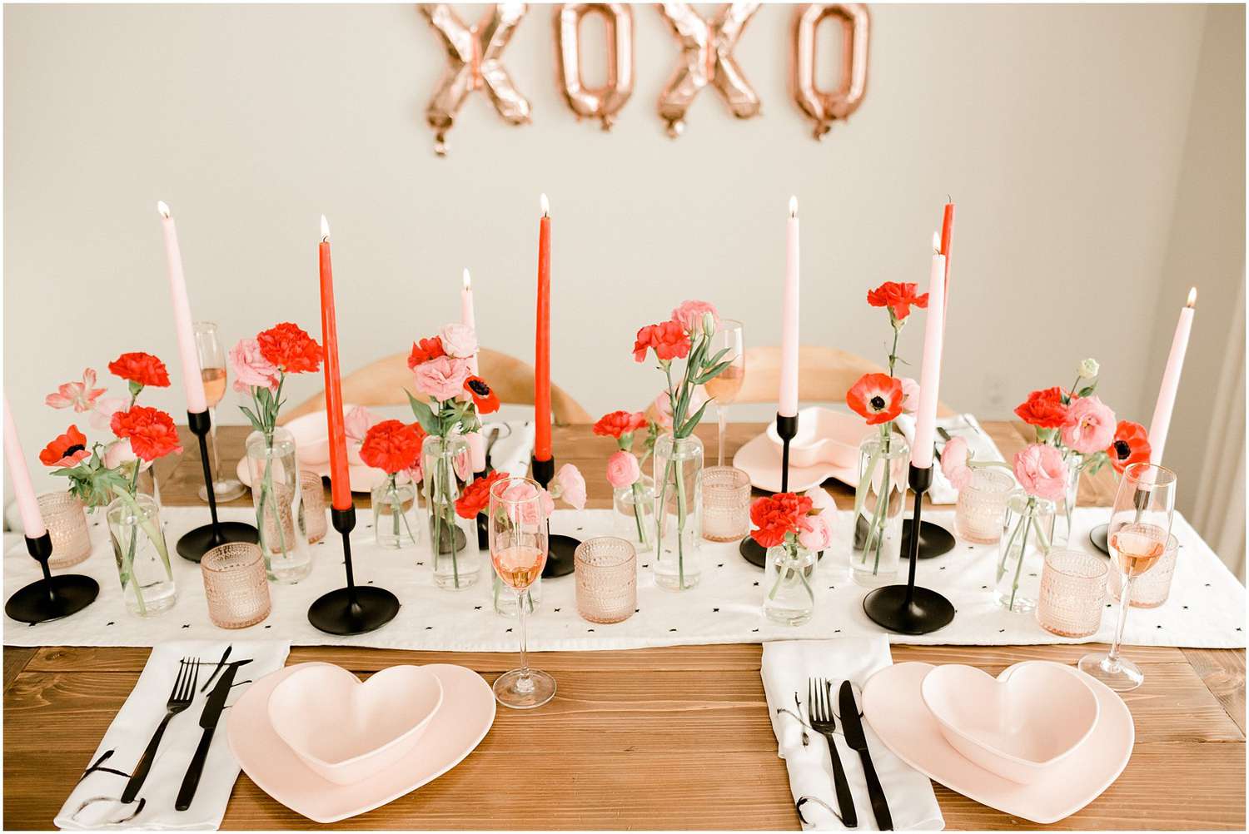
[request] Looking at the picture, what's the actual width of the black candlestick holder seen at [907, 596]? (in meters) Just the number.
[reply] 0.08
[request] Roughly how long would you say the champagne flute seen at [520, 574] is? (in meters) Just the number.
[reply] 0.20
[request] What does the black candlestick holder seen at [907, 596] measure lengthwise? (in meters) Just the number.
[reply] 0.16
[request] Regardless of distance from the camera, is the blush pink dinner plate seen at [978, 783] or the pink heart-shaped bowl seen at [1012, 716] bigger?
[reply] blush pink dinner plate
